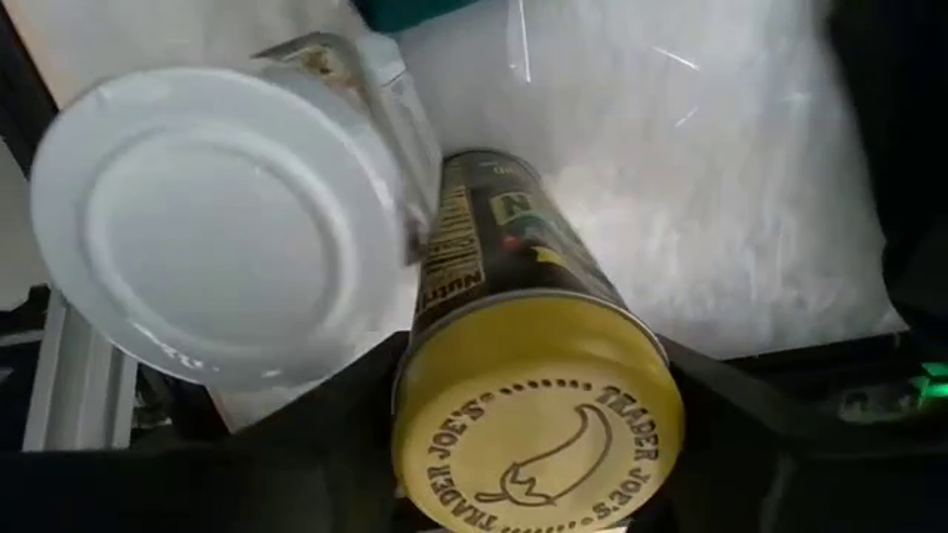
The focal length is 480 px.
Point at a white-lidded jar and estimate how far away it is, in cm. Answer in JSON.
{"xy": [224, 222], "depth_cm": 6.2}
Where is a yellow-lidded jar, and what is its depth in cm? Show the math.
Location: (533, 407)
Edge pixels: (411, 341), (658, 341)
Span in the image = 658 - 411 = 247 px
True span ≈ 3.9 cm
Distance = focal length · true span / span in the image = 480 · 3.9 / 247 = 7.6 cm
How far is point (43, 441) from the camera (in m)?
0.17
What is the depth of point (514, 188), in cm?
12.3
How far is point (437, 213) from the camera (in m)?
0.12
